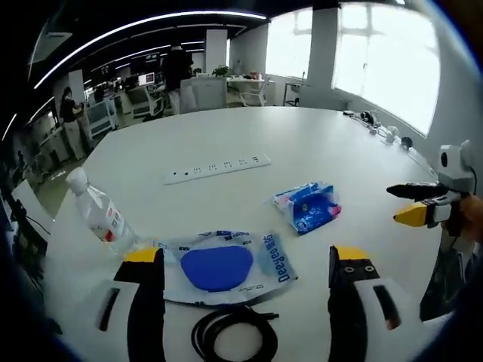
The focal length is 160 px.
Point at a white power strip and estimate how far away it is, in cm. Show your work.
Pixel: (217, 168)
Endpoints: (164, 179), (269, 158)
Apparent size = sqrt((269 - 164)^2 + (179 - 158)^2) = 107 px
True size: about 30.0 cm
Depth = focal length * true size / apparent size = 160 * 30.0 / 107 = 44.9 cm
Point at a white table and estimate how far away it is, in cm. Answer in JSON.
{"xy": [316, 143], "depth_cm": 57.5}
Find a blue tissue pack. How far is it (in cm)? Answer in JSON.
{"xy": [308, 206], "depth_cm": 30.9}
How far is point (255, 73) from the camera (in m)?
3.082
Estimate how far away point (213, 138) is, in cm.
55.8
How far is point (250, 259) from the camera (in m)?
0.218
